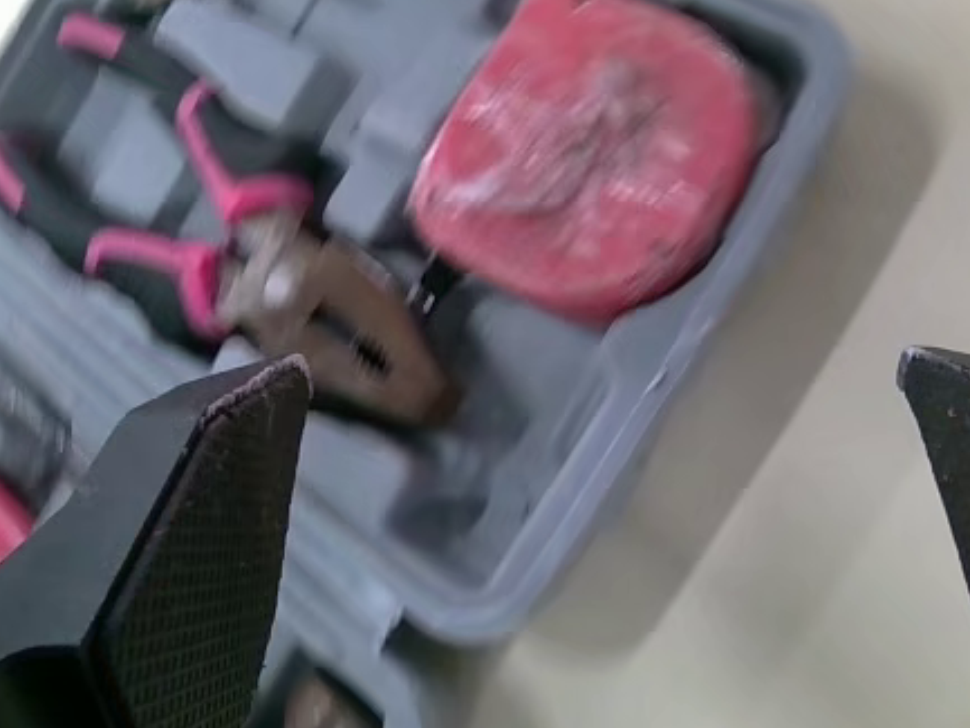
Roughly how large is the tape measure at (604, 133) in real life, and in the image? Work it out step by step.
Actual size ~ 5.3 cm
Endpoints: (519, 297), (670, 9)
Apparent size = sqrt((670 - 519)**2 + (297 - 9)**2) = 325 px
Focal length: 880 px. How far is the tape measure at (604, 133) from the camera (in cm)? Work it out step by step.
Distance from the camera = focal length * actual size / apparent size = 880 * 5.3 / 325 = 14.4 cm
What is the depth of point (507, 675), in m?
0.142
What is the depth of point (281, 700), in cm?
15.1
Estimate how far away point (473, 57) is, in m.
0.166
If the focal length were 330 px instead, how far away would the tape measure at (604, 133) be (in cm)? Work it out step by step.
Distance from the camera = focal length * actual size / apparent size = 330 * 5.3 / 325 = 5.4 cm
